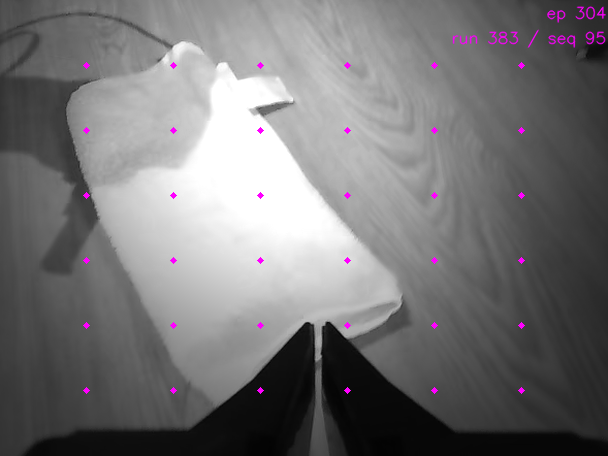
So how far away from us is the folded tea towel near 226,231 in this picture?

279 mm

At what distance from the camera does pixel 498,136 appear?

323 mm

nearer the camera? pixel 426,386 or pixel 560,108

Pixel 426,386

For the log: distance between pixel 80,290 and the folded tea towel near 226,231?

93 mm

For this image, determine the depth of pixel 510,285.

268 mm

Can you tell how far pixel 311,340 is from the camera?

115 mm

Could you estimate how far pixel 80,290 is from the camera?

279 mm

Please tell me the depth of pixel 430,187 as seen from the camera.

305 mm

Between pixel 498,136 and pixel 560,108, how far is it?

54 mm

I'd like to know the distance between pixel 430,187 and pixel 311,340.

214 mm

